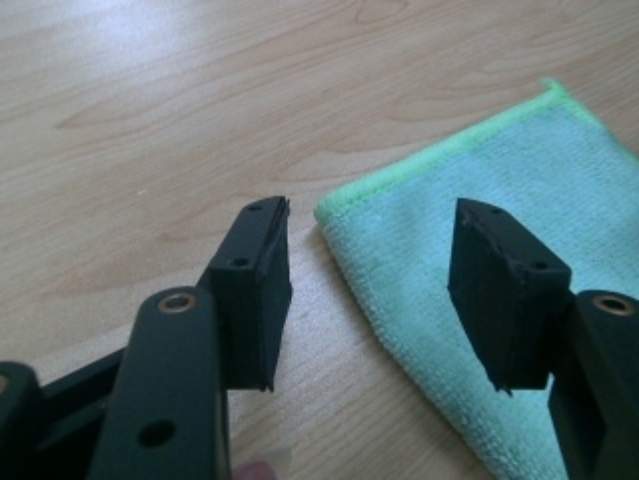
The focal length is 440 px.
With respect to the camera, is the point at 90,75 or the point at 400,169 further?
the point at 90,75

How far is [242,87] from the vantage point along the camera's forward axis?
0.166 meters

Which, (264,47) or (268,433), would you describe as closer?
(268,433)

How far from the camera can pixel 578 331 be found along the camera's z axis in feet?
0.212

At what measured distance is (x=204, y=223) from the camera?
138mm

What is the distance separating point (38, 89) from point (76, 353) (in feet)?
0.315

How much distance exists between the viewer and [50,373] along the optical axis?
114 mm

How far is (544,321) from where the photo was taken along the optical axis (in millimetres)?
71

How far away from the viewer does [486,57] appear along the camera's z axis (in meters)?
0.190

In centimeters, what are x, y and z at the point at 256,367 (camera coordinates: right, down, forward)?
(-1.1, 2.2, 7.7)

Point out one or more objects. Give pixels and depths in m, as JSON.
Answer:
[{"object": "cloth", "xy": [562, 201], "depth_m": 0.143}]

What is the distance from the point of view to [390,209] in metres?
0.127

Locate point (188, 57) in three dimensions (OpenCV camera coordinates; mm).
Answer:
(-50, -70, 169)

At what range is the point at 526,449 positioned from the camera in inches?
3.92

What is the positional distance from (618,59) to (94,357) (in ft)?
0.825

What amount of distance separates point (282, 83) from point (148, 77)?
0.049 m

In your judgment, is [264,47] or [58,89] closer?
[58,89]

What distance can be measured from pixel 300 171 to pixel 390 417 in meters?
0.084
